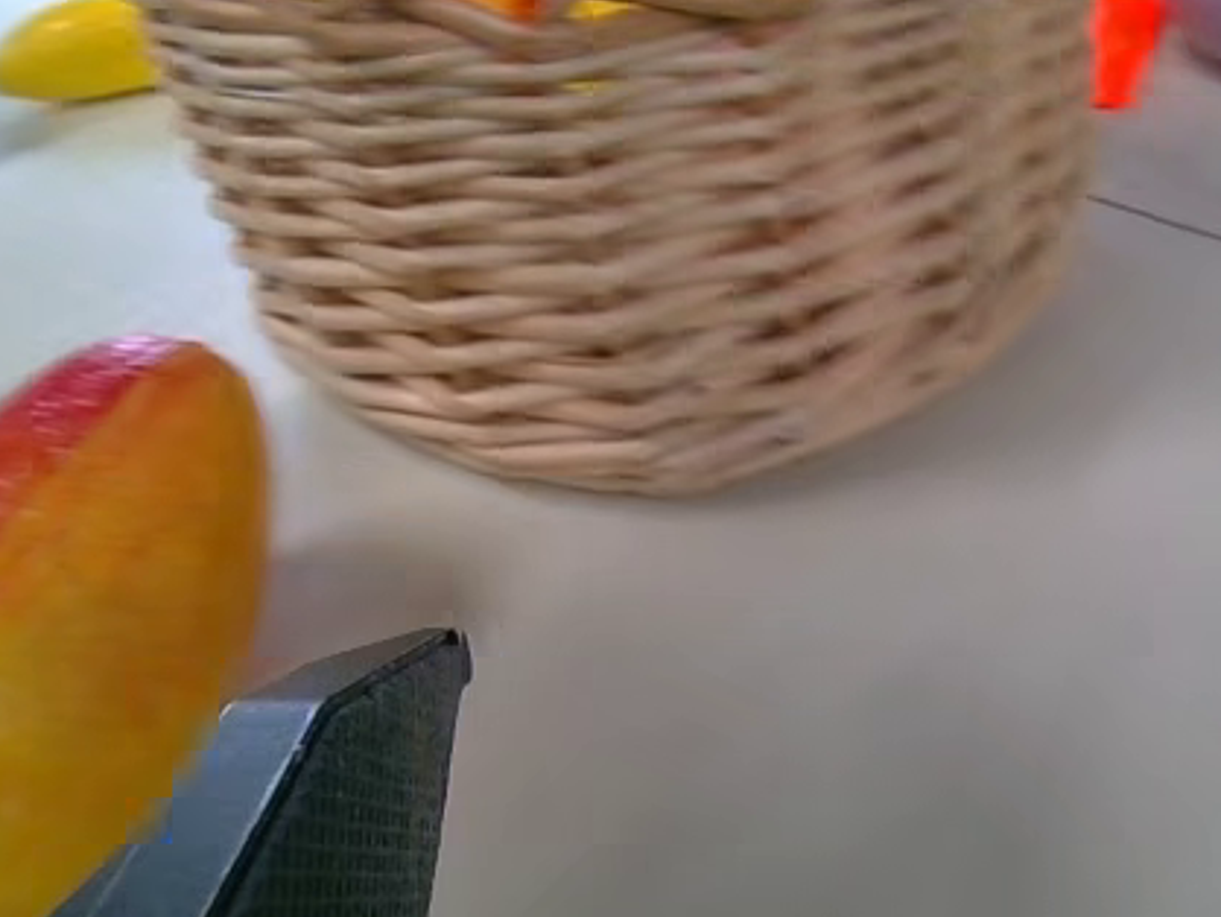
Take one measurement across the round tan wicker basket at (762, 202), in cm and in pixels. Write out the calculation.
Real span ≈ 17.3 cm
Endpoints: (214, 202), (1079, 202)
Span in the image = 1079 − 214 = 865 px
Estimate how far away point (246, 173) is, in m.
0.209
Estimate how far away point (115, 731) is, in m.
0.153
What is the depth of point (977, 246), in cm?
22.0
